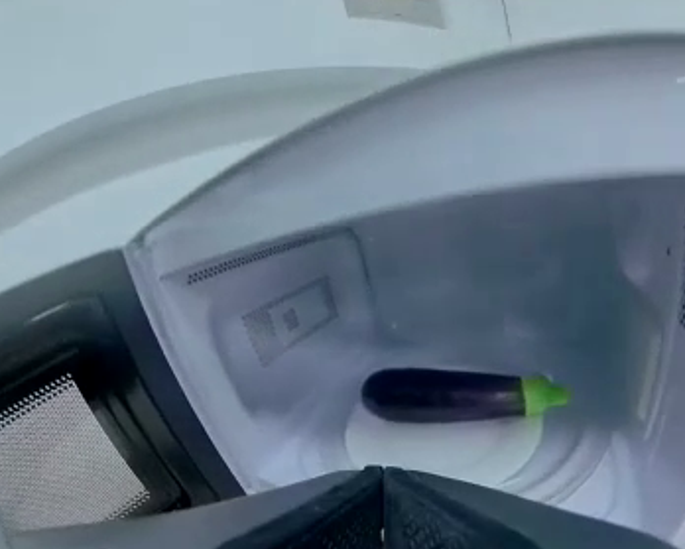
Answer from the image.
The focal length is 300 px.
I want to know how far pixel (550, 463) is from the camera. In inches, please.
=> 5.9
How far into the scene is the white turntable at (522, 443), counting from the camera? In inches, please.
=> 6.8
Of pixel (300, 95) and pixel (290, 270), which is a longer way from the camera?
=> pixel (300, 95)
